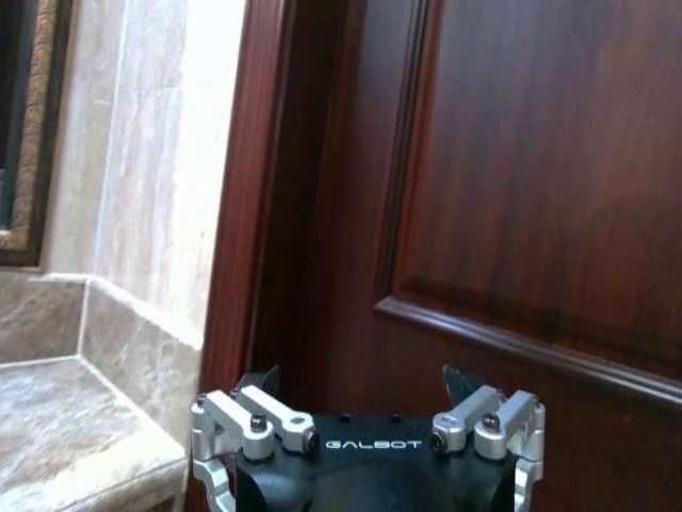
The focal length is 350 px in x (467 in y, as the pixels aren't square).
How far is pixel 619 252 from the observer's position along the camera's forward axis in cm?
35.0

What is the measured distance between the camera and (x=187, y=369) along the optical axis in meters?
0.513

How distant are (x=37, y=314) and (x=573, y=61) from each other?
2.893ft

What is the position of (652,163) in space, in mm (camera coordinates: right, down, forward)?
(303, -71, 341)

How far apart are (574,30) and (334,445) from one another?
1.419 ft

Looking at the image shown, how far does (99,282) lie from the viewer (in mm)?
681

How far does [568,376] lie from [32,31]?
869 mm

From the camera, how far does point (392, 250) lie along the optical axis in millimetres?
482

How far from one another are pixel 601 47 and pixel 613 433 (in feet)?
0.982

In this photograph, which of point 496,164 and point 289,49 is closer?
point 496,164

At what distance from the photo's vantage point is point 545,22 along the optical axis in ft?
1.304

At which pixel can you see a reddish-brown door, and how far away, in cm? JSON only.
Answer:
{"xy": [512, 180], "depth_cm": 40.7}

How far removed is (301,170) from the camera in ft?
1.667

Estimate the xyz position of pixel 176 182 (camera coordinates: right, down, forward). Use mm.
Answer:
(-283, -97, 584)

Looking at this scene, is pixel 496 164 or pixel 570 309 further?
pixel 496 164

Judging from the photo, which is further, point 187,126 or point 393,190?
point 187,126

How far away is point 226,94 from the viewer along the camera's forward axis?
21.08 inches

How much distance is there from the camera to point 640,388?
336 mm
